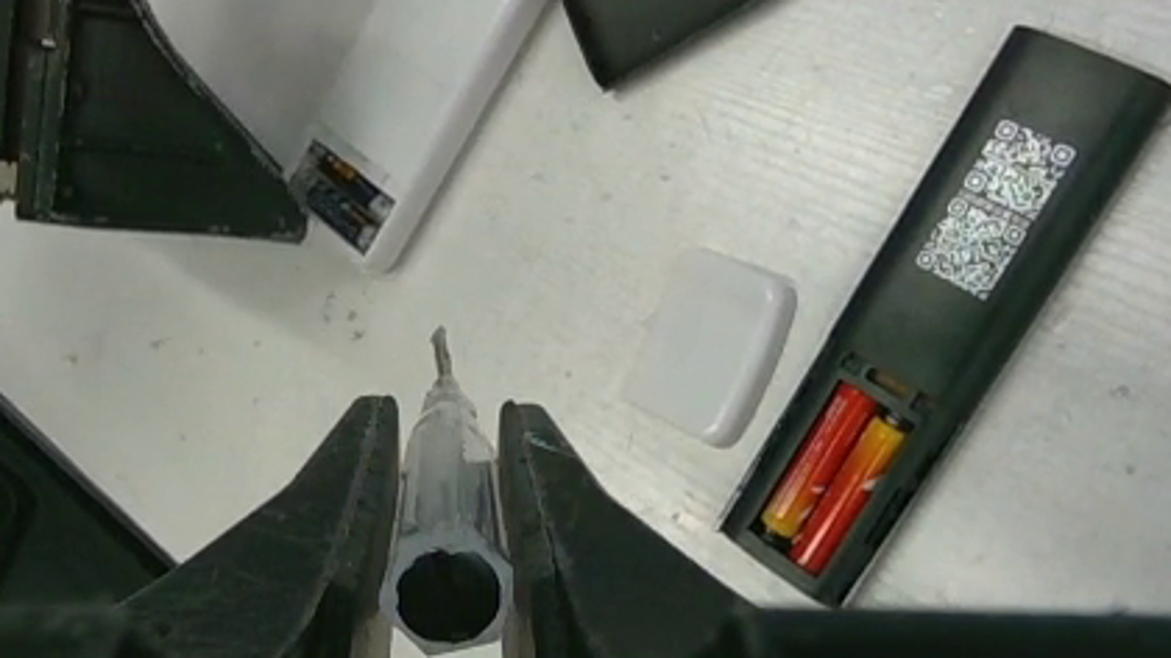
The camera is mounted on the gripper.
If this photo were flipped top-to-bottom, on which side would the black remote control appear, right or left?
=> right
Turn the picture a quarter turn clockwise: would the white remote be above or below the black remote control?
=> above
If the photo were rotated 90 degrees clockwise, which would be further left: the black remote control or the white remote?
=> the black remote control
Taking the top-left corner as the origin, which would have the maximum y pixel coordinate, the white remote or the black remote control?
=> the black remote control
